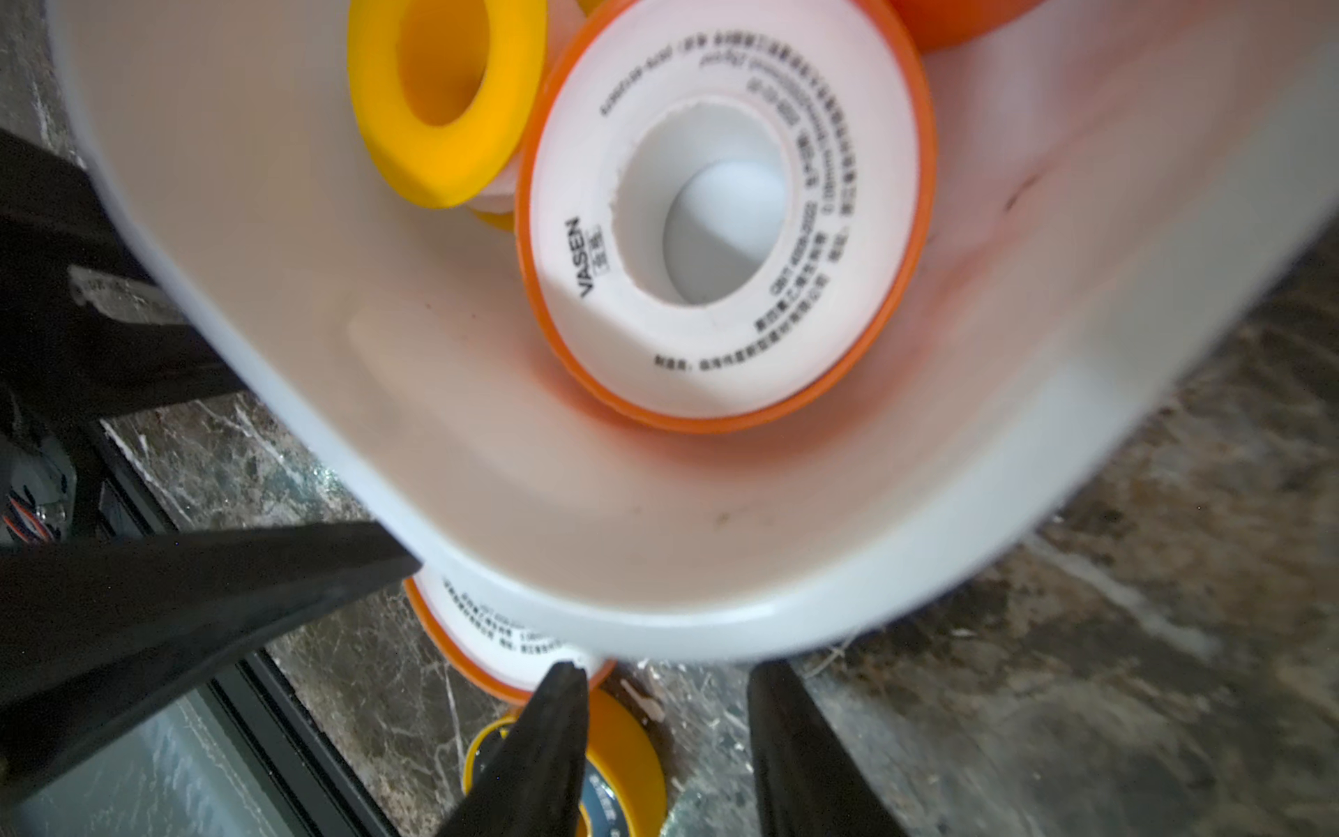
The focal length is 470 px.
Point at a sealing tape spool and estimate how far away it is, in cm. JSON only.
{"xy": [783, 88], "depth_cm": 7.3}
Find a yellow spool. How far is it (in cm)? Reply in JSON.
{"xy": [621, 754], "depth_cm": 11.9}
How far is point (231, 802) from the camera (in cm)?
22.1
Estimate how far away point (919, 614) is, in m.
0.098
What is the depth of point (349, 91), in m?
0.111
